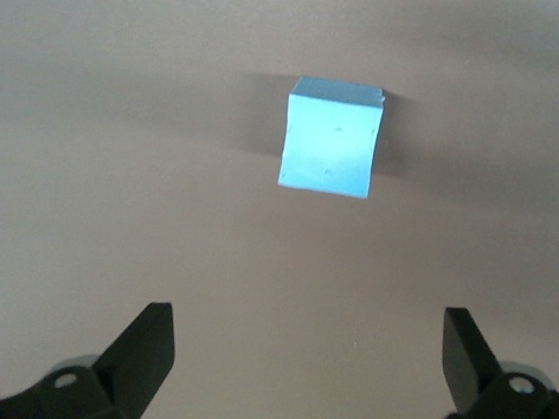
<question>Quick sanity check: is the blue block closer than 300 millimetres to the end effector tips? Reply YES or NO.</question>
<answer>YES</answer>
